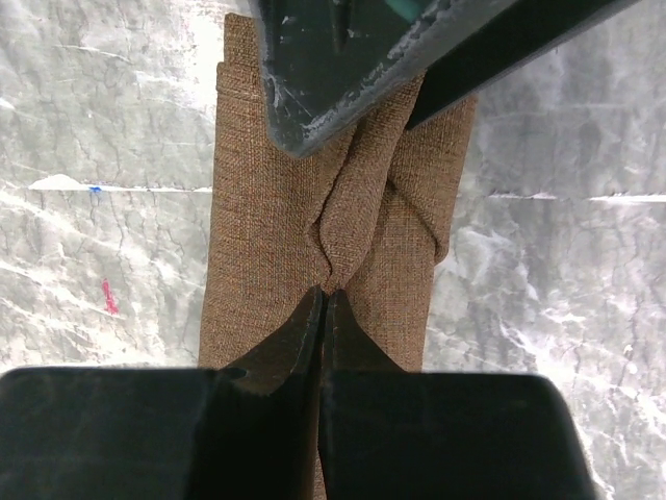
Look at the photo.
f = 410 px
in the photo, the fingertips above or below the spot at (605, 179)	below
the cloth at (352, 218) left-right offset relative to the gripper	0.9 cm to the right
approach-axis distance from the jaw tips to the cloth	1.3 cm
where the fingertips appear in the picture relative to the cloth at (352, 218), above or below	below
